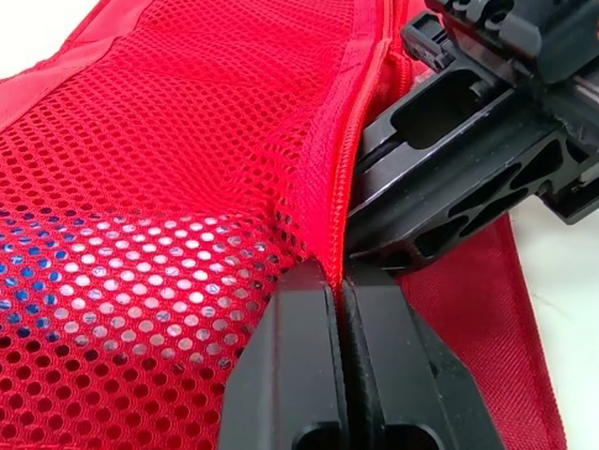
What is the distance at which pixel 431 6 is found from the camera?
12.3cm

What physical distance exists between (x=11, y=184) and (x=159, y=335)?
0.061 m

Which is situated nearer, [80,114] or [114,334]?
[114,334]

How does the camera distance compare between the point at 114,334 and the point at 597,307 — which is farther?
the point at 597,307

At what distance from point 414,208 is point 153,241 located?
5.9cm

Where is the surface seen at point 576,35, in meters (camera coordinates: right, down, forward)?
(0.051, -0.035, 0.090)

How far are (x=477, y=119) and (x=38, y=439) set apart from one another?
11.0cm

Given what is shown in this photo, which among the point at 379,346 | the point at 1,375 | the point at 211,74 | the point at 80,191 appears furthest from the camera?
the point at 211,74

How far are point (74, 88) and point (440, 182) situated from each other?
4.66 inches

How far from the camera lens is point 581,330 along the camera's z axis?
0.129 m

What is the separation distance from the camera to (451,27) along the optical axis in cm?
12.0

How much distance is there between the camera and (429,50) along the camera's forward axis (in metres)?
0.139

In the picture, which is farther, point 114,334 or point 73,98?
point 73,98

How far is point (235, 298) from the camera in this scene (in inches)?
3.98

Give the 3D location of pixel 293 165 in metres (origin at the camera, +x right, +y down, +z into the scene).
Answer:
(-0.002, -0.014, 0.118)

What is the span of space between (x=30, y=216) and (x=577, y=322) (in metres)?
0.143

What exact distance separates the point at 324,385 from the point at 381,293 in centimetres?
1.9

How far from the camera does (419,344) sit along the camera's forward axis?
2.60 inches

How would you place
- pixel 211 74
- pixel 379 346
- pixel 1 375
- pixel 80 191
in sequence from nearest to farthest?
pixel 379 346
pixel 1 375
pixel 80 191
pixel 211 74

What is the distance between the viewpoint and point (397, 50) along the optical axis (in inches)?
6.59

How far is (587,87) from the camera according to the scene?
0.308 ft

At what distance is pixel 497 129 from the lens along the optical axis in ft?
0.360

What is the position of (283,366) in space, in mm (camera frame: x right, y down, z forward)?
(-2, 18, 62)
